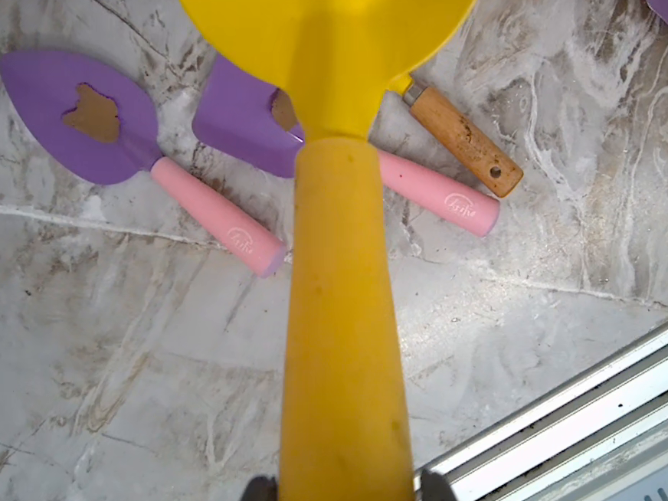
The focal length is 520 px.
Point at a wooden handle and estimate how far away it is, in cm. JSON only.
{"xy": [463, 139], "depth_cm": 31.8}
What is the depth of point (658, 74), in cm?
33.4
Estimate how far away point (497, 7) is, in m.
0.330
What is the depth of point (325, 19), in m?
0.110
